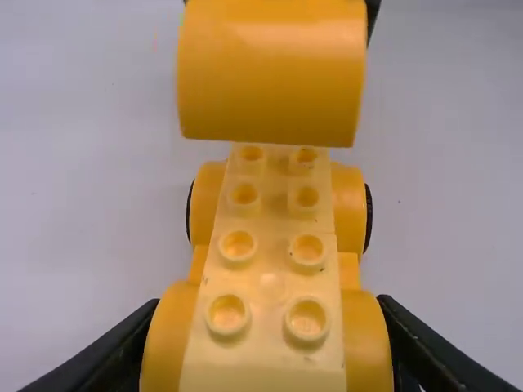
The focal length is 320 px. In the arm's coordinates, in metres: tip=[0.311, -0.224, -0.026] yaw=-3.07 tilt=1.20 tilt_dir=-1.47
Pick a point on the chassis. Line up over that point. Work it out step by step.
Chassis: pixel (270, 278)
Spot straight below the gripper: (270, 314)
Offset right in the image ≈ 0.002 m
Offset up in the image ≈ -0.002 m
Image right, in the arm's axes = (cos(yaw), sin(yaw)) = (cos(-3.07), sin(-3.07)) = (-0.997, -0.072)
Image up, in the arm's axes = (-sin(yaw), cos(yaw)) = (0.072, -0.997)
Move = offset right * image right + offset up * image up = 0.002 * (-0.997, -0.072) + (-0.002) * (0.072, -0.997) = (-0.002, 0.002) m
Target = tip + move = (0.311, -0.224) + (-0.002, 0.002) = (0.309, -0.222) m
Length of the move = sqrt((-0.002)^2 + 0.002^2) = 0.003 m
Lined up to begin with (within 0.02 m)? 0.003 < 0.02, so yes
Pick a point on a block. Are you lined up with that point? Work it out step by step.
Block: pixel (270, 73)
Spot straight below the gripper: (270, 314)
Offset right in the image ≈ 0.005 m
Offset up in the image ≈ 0.014 m
Image right, in the arm's axes = (cos(yaw), sin(yaw)) = (cos(-3.07), sin(-3.07)) = (-0.997, -0.072)
Image up, in the arm's axes = (-sin(yaw), cos(yaw)) = (0.072, -0.997)
Move = offset right * image right + offset up * image up = 0.005 * (-0.997, -0.072) + 0.014 * (0.072, -0.997) = (-0.004, -0.014) m
Target = tip + move = (0.311, -0.224) + (-0.004, -0.014) = (0.307, -0.238) m
Length of the move = sqrt((-0.004)^2 + (-0.014)^2) = 0.015 m
Lined up (within 0.02 m)? 0.015 < 0.02, so yes
